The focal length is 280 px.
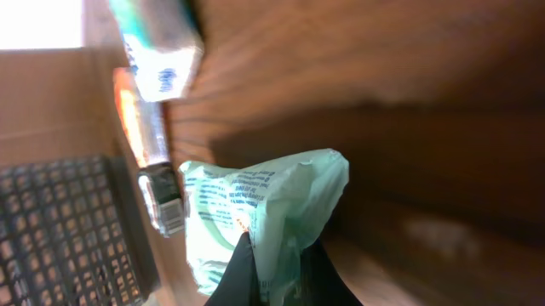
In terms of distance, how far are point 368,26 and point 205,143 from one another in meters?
0.131

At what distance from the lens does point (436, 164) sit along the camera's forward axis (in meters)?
0.064

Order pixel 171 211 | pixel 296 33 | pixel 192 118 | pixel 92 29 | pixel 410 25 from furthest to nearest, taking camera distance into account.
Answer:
1. pixel 92 29
2. pixel 171 211
3. pixel 192 118
4. pixel 296 33
5. pixel 410 25

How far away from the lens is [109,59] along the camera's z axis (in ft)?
1.412

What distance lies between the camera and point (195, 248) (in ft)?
0.466

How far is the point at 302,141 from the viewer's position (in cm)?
10.1

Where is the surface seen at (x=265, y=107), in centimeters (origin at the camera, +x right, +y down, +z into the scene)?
(-0.2, -1.8, 11.5)

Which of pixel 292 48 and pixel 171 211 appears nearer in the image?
pixel 292 48

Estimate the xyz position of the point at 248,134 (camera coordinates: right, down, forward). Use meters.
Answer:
(-0.010, -0.008, 0.132)

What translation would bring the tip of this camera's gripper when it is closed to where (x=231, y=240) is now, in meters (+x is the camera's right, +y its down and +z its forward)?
(-0.017, 0.004, 0.026)

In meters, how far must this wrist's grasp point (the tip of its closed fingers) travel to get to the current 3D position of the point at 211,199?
0.042

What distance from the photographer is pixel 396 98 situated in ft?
0.223

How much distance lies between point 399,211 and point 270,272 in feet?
0.127

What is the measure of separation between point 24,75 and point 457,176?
103.6cm

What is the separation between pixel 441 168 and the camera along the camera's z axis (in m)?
0.063

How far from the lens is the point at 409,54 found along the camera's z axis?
0.207 feet

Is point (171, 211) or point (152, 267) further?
point (152, 267)

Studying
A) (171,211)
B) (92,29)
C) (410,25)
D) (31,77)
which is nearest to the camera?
(410,25)

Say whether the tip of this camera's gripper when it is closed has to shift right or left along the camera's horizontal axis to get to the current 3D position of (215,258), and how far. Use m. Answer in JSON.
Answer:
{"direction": "left", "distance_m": 0.025}

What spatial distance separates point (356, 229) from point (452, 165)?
1.53 inches

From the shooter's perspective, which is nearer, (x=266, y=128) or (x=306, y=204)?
(x=306, y=204)

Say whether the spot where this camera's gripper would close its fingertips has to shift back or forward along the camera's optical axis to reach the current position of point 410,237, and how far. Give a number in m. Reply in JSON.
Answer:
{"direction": "back", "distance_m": 0.021}

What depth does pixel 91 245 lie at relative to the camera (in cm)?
54.0

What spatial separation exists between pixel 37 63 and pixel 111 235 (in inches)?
23.11

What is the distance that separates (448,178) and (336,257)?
54mm

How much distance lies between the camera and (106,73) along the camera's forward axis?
1.637 feet

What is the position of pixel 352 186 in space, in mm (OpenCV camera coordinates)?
(26, 11, 87)
